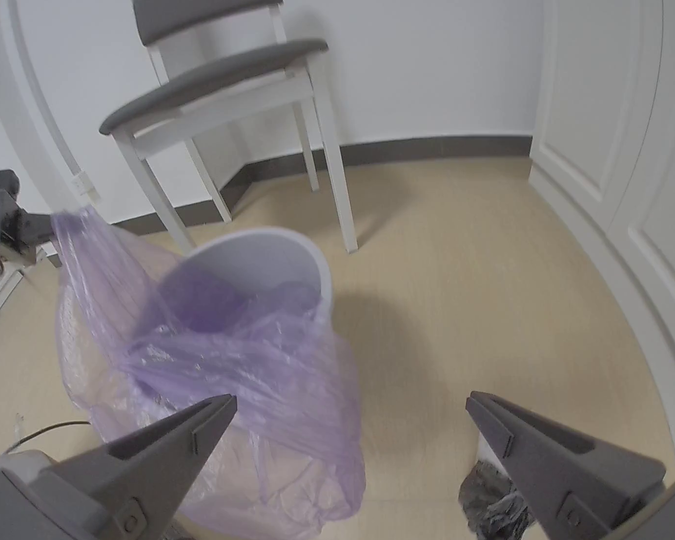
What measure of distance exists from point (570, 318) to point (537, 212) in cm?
35.7

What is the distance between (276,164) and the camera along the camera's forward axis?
97.7 cm

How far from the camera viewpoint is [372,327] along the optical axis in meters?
0.451

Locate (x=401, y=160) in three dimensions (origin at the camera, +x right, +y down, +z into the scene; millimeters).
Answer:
(247, -428, 917)

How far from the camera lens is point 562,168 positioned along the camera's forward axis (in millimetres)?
482

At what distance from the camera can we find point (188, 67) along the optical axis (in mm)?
606

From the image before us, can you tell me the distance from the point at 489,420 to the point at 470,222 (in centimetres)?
63.4

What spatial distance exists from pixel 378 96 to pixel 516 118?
20.71 inches

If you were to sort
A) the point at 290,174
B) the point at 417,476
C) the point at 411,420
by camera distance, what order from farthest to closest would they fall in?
the point at 290,174
the point at 411,420
the point at 417,476

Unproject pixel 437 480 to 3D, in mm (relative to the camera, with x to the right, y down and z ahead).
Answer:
(130, 279, 258)

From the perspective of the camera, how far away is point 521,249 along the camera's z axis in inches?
19.81

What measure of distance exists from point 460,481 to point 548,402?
182mm

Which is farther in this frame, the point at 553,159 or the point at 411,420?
the point at 553,159

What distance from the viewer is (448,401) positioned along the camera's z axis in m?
0.331

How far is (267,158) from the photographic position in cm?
96.4

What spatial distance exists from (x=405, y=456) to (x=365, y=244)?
46.2 cm

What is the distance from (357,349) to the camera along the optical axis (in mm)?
428

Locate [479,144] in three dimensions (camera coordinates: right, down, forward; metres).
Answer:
(0.540, -0.485, 0.821)

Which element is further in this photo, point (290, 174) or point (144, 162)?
point (290, 174)

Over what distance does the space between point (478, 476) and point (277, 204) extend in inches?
34.60

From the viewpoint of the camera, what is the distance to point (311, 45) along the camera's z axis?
300mm

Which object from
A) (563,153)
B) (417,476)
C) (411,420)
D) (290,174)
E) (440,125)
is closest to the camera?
(417,476)

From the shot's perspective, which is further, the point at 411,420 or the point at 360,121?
the point at 360,121
